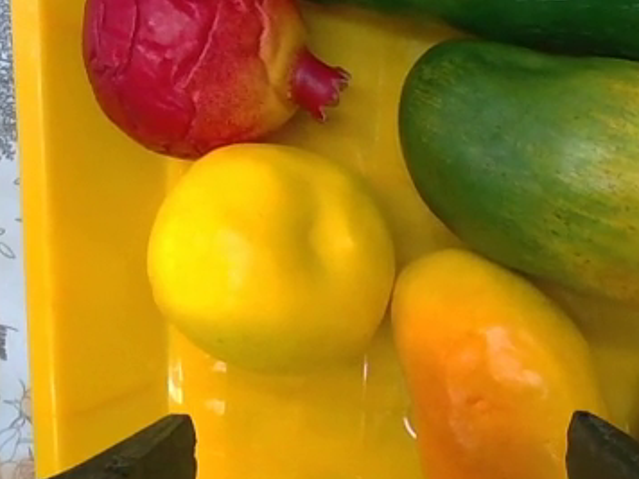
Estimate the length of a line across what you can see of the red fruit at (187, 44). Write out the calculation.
Physical size ≈ 6.3 cm
Opposite edges: (88, 75), (297, 10)
Apparent size = √((297 − 88)² + (75 − 10)²) = 219 px
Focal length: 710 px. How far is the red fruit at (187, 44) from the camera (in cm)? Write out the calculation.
Distance from the camera = focal length × physical size / apparent size = 710 × 6.3 / 219 = 20.4 cm
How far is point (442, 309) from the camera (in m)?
0.203
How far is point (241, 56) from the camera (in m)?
0.195
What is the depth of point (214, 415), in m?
0.281
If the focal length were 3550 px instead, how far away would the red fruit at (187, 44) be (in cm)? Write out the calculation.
Distance from the camera = focal length × physical size / apparent size = 3550 × 6.3 / 219 = 102.1 cm
